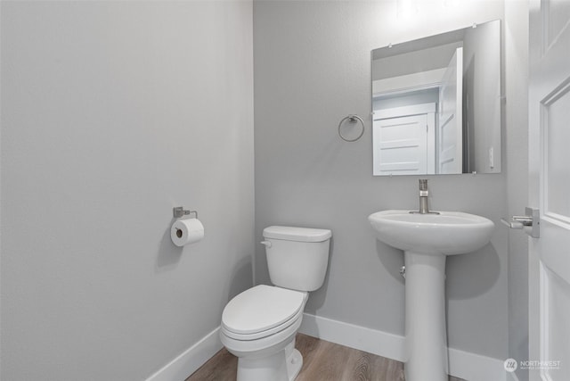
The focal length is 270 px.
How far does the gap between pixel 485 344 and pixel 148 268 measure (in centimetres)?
170

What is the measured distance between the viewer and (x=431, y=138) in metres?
1.46

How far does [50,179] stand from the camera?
90 centimetres

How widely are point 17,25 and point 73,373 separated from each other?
118cm

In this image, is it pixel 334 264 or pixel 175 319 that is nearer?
pixel 175 319

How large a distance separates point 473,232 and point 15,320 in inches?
63.8

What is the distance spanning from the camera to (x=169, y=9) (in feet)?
4.26

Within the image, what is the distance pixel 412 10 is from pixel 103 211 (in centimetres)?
185

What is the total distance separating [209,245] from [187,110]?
77 cm

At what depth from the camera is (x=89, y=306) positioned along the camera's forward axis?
1.01 metres

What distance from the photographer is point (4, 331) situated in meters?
0.80

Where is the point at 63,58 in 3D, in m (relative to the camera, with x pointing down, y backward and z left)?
(-0.46, -0.93, 0.77)

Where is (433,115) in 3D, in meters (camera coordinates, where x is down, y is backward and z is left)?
(-0.41, -1.46, -0.81)

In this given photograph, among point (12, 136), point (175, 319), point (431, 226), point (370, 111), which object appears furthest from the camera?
point (370, 111)

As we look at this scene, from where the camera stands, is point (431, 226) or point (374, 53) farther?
point (374, 53)

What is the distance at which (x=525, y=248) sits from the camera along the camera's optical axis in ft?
3.55

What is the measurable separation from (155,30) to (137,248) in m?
1.00

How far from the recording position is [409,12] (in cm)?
150

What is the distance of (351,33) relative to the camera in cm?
164

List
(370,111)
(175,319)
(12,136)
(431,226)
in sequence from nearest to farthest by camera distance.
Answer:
(12,136) < (431,226) < (175,319) < (370,111)

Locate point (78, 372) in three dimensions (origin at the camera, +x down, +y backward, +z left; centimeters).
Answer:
(67, -98, 75)

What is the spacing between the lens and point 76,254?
969mm

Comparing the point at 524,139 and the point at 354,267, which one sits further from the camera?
the point at 354,267
